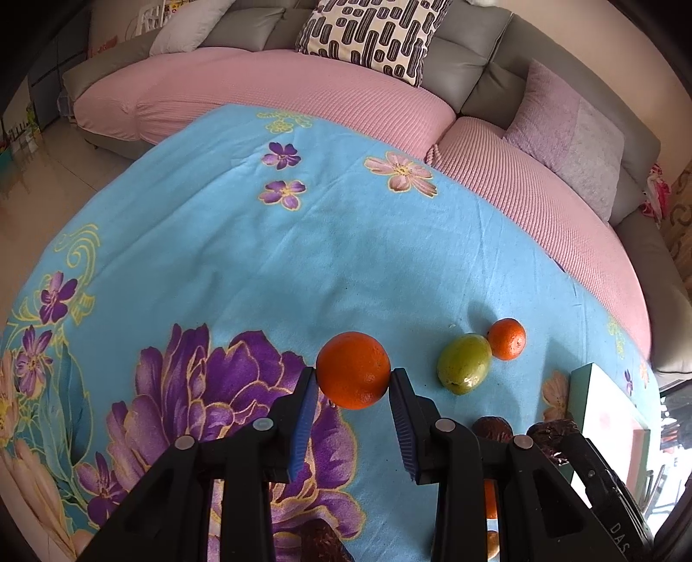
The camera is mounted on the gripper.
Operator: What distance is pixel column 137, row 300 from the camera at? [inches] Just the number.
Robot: 5.6
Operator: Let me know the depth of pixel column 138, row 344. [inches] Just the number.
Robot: 5.2
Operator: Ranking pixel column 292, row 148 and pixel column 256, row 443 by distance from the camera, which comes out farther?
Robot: pixel column 292, row 148
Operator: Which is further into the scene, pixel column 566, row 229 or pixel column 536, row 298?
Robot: pixel column 566, row 229
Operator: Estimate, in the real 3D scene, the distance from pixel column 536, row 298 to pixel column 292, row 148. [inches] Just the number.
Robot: 12.4
